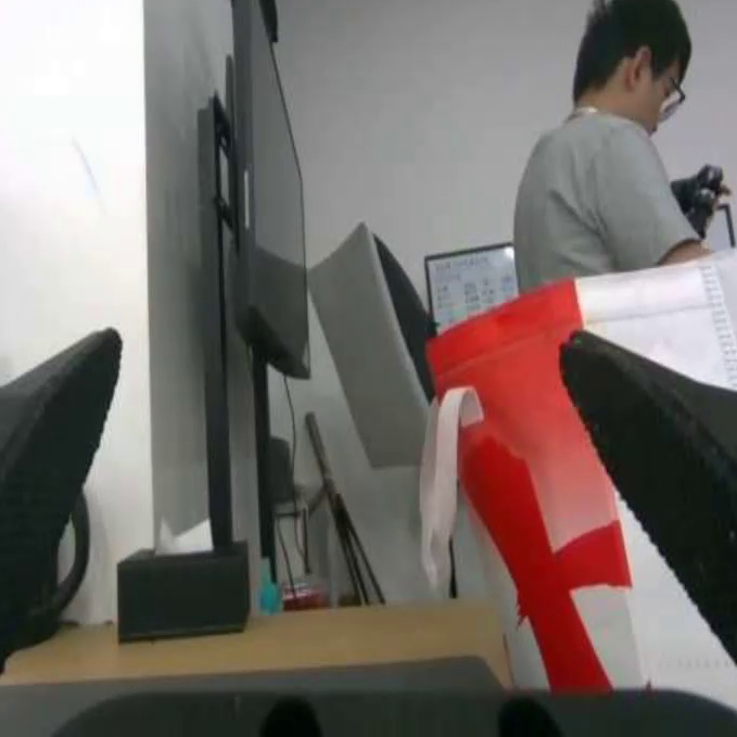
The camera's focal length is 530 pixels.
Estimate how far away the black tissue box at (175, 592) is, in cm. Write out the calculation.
Real size: about 21.2 cm
Edges: (117, 597), (249, 587)
Size in pixels = sqrt((249 - 117)^2 + (597 - 587)^2) = 132 px
Distance from the camera = focal length * real size / size in pixels = 530 * 21.2 / 132 = 85.1 cm
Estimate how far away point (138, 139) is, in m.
1.08
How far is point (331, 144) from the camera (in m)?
3.65
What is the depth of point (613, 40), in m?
1.19
